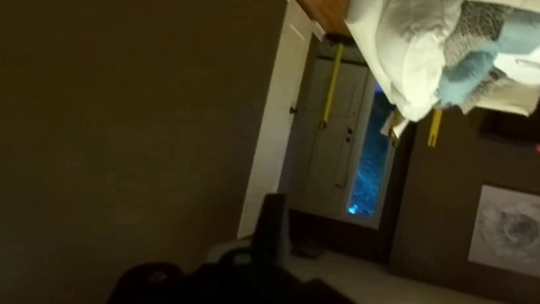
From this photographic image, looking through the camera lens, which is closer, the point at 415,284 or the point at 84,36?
the point at 84,36

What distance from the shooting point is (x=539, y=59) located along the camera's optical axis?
2.493 metres

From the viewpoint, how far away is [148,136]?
2530 mm

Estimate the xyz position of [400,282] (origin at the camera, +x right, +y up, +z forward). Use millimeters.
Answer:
(1446, -1448, 5178)

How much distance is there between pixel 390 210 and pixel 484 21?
3970mm

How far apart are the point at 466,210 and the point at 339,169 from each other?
1.481 metres

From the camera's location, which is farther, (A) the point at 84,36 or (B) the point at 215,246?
(B) the point at 215,246

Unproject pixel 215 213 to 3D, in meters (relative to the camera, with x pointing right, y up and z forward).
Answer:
(-0.365, -0.425, 3.391)

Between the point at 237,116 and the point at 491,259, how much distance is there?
11.327 ft

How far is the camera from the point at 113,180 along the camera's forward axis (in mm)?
2356

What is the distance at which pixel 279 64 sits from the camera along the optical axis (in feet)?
12.880

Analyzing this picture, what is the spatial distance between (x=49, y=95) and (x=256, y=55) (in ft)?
5.966

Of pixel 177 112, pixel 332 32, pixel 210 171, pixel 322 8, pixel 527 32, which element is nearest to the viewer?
pixel 527 32

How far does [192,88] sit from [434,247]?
3.609 metres

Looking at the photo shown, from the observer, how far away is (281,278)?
0.107 m

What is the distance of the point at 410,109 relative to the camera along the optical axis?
2.658m

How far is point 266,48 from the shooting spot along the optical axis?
3.636 metres

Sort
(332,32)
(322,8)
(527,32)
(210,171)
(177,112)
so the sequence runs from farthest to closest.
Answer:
(332,32) → (322,8) → (210,171) → (177,112) → (527,32)

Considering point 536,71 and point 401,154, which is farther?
point 401,154

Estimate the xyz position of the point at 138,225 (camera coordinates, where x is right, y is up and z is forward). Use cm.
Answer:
(-67.4, -38.5, 260.9)

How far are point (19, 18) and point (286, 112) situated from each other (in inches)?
108.26

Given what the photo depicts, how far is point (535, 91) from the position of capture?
316.0cm

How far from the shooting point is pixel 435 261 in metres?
5.227
